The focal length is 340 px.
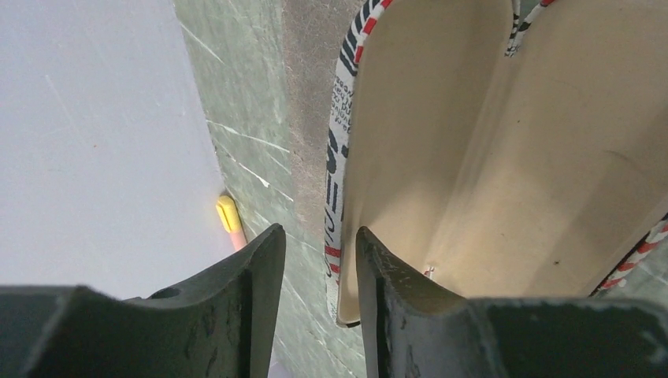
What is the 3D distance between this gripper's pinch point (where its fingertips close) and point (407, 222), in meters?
0.044

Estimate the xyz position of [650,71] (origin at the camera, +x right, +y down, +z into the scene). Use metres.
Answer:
(0.083, -0.031, 0.088)

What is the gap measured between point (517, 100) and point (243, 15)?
0.178 metres

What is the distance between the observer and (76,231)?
12.23 inches

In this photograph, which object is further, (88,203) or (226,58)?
(88,203)

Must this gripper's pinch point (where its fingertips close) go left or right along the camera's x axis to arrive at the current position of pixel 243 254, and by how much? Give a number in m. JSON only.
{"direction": "left", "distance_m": 0.022}

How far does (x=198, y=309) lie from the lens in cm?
5.8

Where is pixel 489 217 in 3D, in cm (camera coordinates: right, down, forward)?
(7.1, 1.2, 15.4)

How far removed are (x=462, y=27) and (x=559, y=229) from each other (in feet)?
0.278

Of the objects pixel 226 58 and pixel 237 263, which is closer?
pixel 237 263

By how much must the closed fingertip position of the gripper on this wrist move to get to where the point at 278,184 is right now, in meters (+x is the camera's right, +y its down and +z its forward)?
(-0.042, -0.023, 0.151)

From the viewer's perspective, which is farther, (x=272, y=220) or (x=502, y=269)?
(x=272, y=220)

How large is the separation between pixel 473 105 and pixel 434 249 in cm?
8.4

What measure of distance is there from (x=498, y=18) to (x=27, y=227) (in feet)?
1.190

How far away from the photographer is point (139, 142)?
0.317m

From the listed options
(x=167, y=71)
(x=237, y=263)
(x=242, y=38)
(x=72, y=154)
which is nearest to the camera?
(x=237, y=263)

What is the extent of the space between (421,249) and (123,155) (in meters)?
0.281

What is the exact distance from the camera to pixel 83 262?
0.327 m

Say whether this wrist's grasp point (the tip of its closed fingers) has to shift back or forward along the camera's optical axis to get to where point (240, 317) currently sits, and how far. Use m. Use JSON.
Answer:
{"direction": "back", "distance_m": 0.070}

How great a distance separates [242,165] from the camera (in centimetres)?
33.7

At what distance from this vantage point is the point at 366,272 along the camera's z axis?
0.103 meters

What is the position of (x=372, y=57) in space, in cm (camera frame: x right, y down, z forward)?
(1.0, -3.3, 8.5)

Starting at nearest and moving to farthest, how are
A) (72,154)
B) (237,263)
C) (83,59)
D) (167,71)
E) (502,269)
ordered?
1. (237,263)
2. (502,269)
3. (83,59)
4. (72,154)
5. (167,71)

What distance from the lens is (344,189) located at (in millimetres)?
106

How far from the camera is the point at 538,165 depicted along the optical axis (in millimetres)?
125

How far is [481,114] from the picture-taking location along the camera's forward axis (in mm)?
132

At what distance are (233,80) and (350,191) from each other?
198 mm
